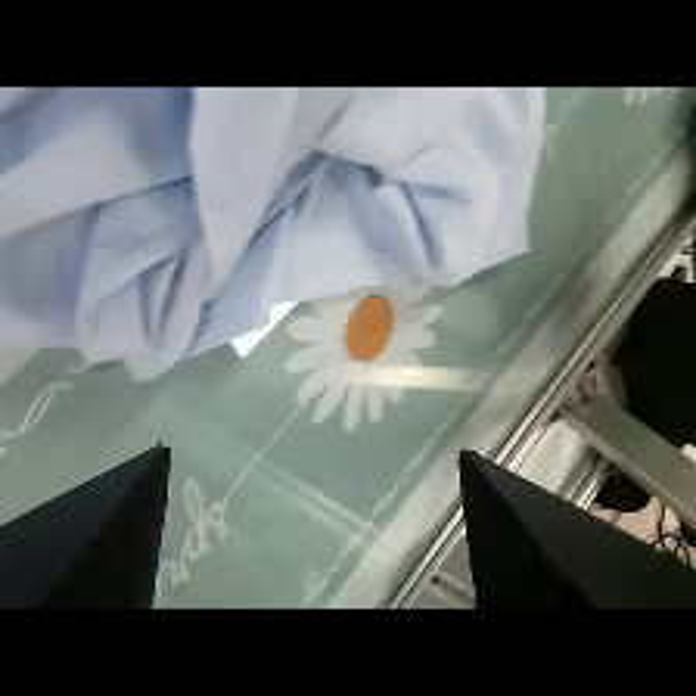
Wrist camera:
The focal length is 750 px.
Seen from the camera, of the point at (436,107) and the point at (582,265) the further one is the point at (582,265).
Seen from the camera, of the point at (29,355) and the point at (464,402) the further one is the point at (464,402).
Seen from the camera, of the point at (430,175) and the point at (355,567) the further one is the point at (355,567).
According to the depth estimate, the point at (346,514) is forty-six centimetres from the camera.
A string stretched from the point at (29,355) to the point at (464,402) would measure thirty-one centimetres.
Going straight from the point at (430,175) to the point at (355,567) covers twenty-five centimetres.
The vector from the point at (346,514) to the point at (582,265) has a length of twenty-seven centimetres.
